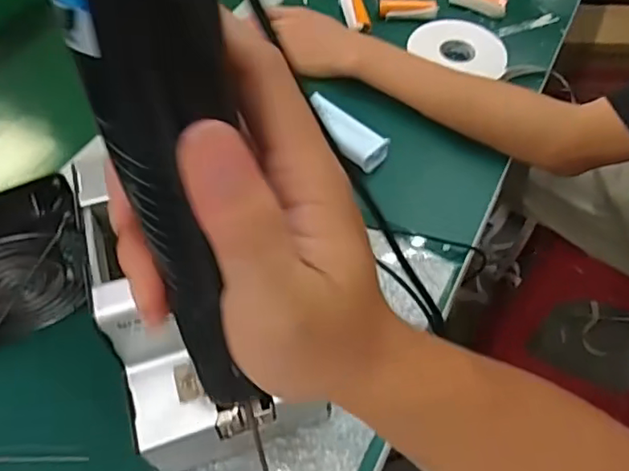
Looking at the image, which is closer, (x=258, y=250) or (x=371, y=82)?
(x=258, y=250)

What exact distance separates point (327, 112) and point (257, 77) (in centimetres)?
42.8

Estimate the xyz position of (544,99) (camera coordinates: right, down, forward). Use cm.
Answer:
(22.5, -13.3, 54.7)

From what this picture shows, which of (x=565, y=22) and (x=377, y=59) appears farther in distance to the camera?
(x=565, y=22)

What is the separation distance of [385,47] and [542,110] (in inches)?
7.56

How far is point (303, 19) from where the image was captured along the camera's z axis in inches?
25.47

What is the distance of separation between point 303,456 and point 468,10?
0.590 meters

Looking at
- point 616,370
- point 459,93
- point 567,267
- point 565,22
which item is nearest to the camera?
point 459,93

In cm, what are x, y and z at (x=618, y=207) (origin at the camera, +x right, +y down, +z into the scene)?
(40.1, -3.7, 74.1)

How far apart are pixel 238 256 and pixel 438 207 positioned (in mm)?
427

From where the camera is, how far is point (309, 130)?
6.92 inches

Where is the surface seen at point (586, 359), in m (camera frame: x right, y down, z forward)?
(0.585, 0.266, 1.229)

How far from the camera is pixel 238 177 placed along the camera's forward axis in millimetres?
148

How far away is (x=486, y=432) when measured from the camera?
10.46 inches

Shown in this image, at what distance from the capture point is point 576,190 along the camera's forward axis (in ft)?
2.544

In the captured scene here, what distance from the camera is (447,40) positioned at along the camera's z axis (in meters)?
0.671

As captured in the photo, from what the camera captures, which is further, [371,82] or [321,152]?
[371,82]

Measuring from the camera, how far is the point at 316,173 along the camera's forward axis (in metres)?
0.176

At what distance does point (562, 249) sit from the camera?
39.75 inches

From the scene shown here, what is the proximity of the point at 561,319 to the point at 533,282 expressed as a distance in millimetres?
318

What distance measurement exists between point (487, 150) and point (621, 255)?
1.135ft

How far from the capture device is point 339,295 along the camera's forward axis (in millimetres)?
175

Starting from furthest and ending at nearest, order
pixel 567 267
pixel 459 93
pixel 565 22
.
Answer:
1. pixel 567 267
2. pixel 565 22
3. pixel 459 93
